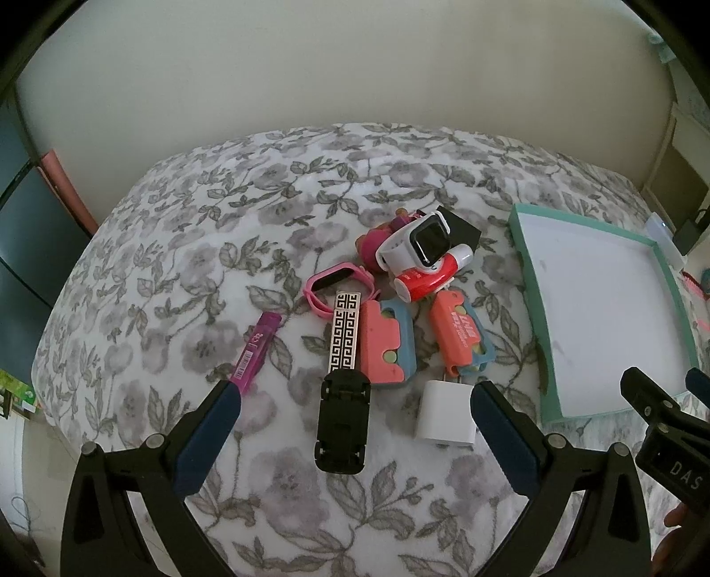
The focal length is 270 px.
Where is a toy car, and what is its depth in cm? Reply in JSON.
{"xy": [343, 422], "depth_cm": 16.9}
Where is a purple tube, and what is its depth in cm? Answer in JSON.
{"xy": [256, 347], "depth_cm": 22.2}
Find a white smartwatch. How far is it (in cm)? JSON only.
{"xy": [417, 242], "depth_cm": 18.9}
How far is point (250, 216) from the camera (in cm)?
31.6
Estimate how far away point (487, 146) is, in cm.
37.2
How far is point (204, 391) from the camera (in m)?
0.215
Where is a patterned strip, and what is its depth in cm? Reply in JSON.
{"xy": [344, 338], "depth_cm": 20.6}
